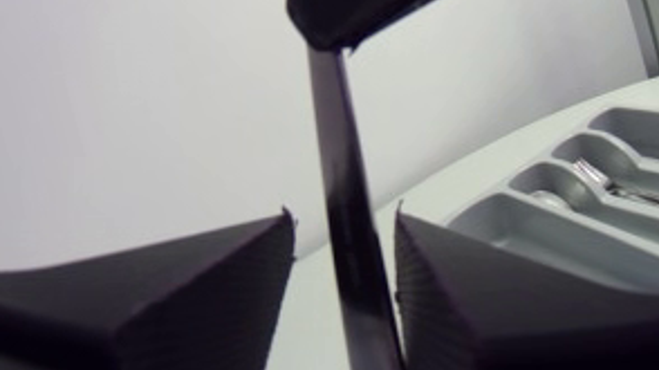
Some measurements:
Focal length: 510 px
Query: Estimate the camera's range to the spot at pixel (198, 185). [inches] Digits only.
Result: 25.9
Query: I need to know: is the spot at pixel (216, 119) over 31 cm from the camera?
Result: Yes.
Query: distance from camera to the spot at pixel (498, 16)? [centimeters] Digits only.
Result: 80.6
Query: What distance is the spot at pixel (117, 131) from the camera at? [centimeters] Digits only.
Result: 60.6
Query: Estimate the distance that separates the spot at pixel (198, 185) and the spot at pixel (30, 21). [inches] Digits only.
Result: 12.1
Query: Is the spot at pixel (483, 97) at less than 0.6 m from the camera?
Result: No.
